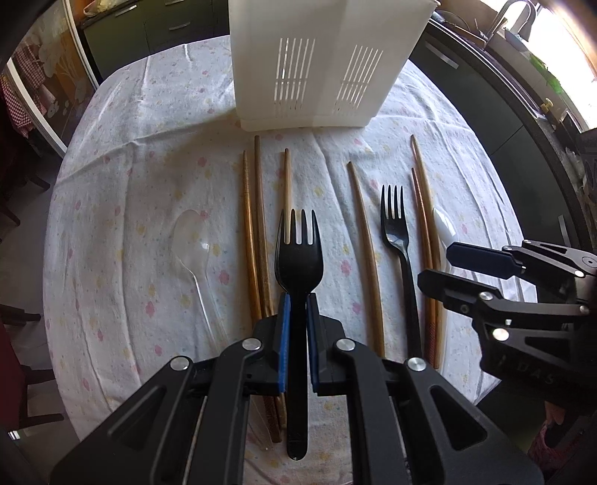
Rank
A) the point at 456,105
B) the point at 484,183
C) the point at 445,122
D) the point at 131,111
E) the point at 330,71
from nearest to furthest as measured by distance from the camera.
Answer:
the point at 330,71, the point at 131,111, the point at 484,183, the point at 445,122, the point at 456,105

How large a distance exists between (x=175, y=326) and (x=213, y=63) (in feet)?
1.028

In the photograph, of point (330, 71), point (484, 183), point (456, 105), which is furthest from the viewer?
point (456, 105)

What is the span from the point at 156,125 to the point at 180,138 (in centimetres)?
4.2

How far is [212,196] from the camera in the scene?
0.163 metres

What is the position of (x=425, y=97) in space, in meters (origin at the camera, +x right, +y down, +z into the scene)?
(0.198, -0.227, 0.258)

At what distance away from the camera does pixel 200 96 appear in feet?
0.647

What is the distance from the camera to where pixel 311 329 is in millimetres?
89

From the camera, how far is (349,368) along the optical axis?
69 mm

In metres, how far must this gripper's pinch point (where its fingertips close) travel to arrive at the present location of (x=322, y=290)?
0.029

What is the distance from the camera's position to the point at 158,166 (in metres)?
0.166

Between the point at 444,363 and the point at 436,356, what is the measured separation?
18 millimetres

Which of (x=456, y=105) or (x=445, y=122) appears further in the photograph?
(x=456, y=105)

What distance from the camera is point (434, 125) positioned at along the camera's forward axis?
23.2 centimetres

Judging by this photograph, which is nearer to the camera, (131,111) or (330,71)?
(330,71)

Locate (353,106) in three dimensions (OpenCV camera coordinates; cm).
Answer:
(5.0, -12.3, 17.3)

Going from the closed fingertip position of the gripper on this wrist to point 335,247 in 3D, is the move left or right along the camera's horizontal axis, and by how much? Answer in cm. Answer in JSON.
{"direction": "right", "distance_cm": 2.8}

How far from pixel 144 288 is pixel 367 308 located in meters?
0.160

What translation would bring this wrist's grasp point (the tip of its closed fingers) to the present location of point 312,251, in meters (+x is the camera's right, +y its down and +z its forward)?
(0.010, -0.031, 0.004)

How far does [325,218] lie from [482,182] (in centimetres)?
23.4

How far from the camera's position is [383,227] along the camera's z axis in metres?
0.173

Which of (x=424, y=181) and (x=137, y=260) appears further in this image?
(x=424, y=181)

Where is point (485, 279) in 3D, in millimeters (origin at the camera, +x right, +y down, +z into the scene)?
(193, 36, 175)

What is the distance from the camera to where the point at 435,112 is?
24.7 centimetres

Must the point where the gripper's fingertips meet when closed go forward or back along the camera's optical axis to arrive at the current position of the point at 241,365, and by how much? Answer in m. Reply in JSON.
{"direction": "back", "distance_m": 0.064}

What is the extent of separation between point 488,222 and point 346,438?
265 mm

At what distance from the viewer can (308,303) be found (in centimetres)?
10.9
